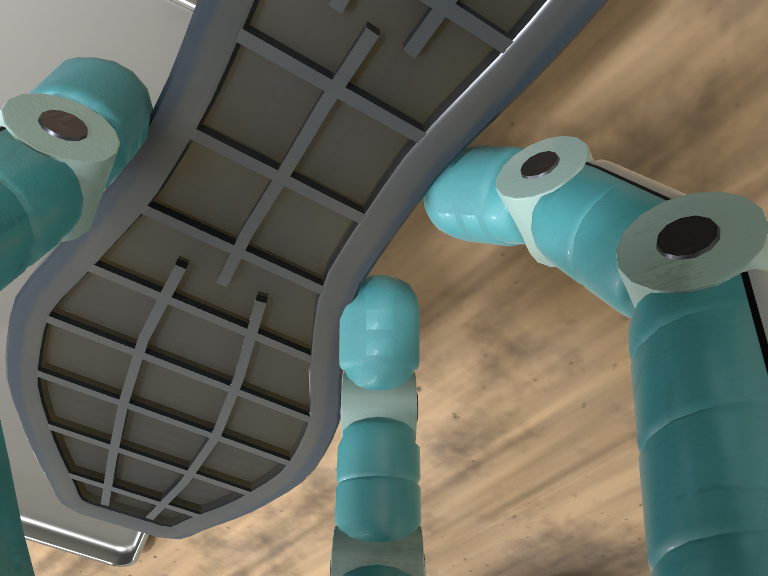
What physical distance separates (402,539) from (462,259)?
0.120m

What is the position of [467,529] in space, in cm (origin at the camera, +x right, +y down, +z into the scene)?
(4.1, 11.8, 31.9)

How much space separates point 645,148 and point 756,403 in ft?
0.512

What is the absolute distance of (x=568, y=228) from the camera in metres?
0.096

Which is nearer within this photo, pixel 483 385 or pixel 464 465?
pixel 483 385

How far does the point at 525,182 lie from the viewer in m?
0.107

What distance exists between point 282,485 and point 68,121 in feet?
0.414

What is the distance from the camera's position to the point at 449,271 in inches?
9.12

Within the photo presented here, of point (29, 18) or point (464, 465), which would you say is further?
point (464, 465)

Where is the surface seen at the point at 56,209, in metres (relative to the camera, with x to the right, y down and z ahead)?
(-0.044, -0.011, 0.089)

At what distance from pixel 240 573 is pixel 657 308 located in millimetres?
340

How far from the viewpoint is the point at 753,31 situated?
17.9 cm

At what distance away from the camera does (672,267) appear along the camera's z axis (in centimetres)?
7.8

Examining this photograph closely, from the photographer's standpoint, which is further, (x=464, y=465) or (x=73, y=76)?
(x=464, y=465)

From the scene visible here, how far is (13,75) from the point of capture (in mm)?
198

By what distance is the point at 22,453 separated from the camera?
0.305 m

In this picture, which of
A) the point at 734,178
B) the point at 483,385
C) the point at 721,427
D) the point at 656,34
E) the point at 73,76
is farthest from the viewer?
the point at 483,385

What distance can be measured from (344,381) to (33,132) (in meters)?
0.077

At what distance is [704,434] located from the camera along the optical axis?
0.061 m

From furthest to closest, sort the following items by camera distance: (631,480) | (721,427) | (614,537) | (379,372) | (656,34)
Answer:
(614,537), (631,480), (656,34), (379,372), (721,427)

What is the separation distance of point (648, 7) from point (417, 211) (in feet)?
0.292

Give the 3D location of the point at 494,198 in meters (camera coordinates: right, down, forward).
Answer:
(0.019, -0.016, 0.113)

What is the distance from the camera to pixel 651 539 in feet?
0.201
